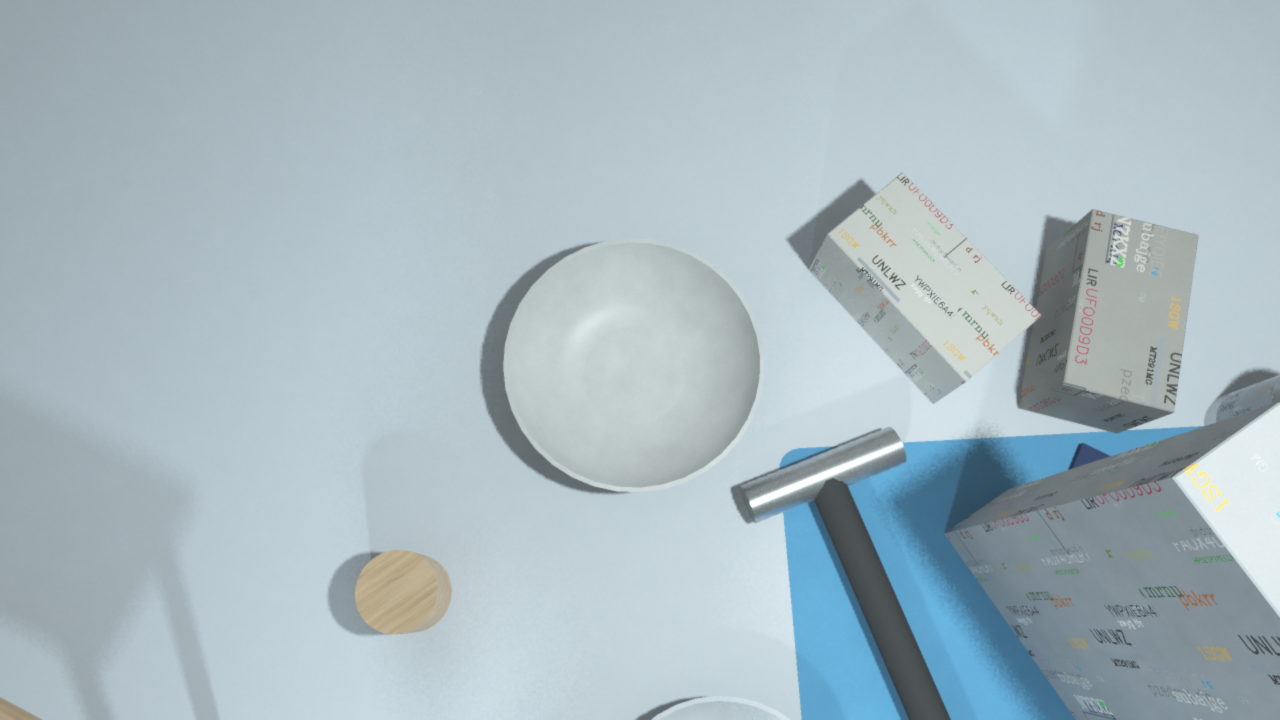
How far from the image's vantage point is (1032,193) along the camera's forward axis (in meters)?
0.744

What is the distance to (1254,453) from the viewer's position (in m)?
0.396

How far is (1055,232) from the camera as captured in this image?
73.7 cm

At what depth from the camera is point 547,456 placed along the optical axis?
0.651m

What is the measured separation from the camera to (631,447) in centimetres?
68.9

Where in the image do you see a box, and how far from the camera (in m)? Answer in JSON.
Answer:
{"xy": [1110, 323], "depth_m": 0.639}

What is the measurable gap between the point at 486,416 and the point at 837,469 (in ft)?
0.795

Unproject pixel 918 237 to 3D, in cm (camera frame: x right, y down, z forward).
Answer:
(18.2, -8.0, 65.8)

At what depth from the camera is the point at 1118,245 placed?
652 millimetres

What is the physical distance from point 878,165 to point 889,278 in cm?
13.5

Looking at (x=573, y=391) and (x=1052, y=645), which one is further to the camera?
(x=573, y=391)

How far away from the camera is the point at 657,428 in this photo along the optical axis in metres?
0.695

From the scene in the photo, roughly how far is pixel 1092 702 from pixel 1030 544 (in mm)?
130

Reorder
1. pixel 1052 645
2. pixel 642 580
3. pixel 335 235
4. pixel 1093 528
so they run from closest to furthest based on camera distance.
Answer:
pixel 1093 528
pixel 1052 645
pixel 642 580
pixel 335 235

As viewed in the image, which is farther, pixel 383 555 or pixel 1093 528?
pixel 383 555

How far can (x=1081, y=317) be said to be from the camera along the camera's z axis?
0.640m

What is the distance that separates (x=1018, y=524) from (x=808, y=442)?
0.171m

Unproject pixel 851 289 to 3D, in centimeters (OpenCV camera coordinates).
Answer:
(14.4, -4.8, 68.7)
